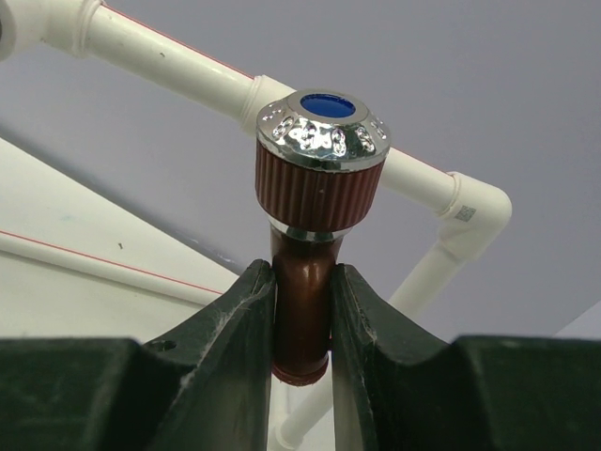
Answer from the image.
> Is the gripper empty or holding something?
Holding something
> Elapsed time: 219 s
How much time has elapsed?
The elapsed time is 219 seconds.
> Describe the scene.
A black two-fingered gripper holds a reddish-brown object with a ribbed, chrome-topped knob. Behind it, white pipes with a thin red line run across the view, joined by white fittings. The background is a plain grey surface with a white area at the left.
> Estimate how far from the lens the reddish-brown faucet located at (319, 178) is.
The reddish-brown faucet located at (319, 178) sits about 104 mm away.
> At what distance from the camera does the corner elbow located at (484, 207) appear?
Its depth is about 253 mm.
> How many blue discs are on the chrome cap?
One
